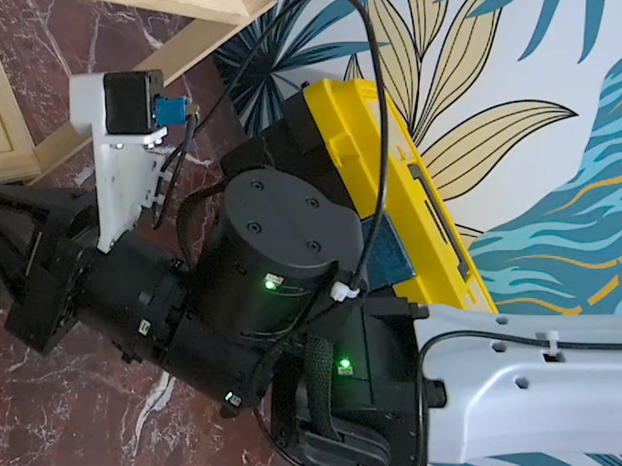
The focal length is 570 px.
<question>Seen from the camera, which is farther off, point (7, 70) or point (534, 122)?</question>
<answer>Point (534, 122) is more distant.</answer>
<question>how far is it point (153, 444) to point (454, 41)
[centimeters]</question>
<answer>Approximately 57.5 centimetres.</answer>
<question>So which is further, point (454, 41) or point (36, 157)?</question>
<answer>Point (454, 41), it's more distant.</answer>
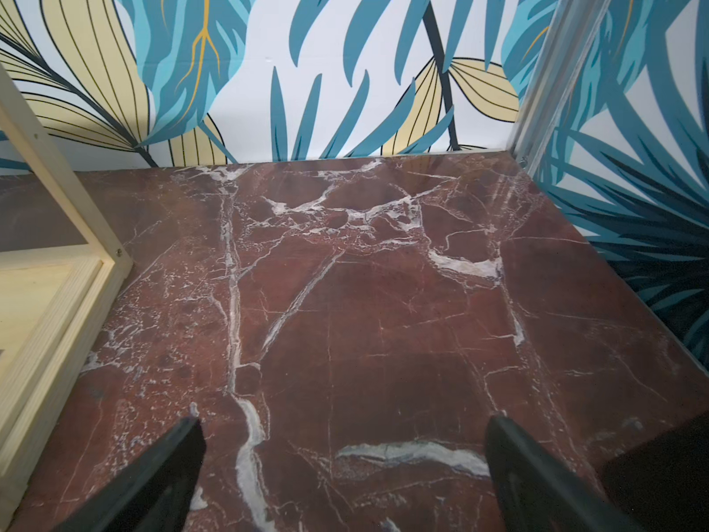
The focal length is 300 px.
<question>Seen from the camera, which is farther off, point (356, 201) or point (557, 103)?</question>
<answer>Point (557, 103) is more distant.</answer>
<question>how far is it point (241, 460) to point (628, 264)
[centimeters]</question>
<answer>Approximately 40.5 centimetres.</answer>
<question>So which is further, point (628, 264) or point (82, 305)?</question>
<answer>Point (628, 264), it's more distant.</answer>
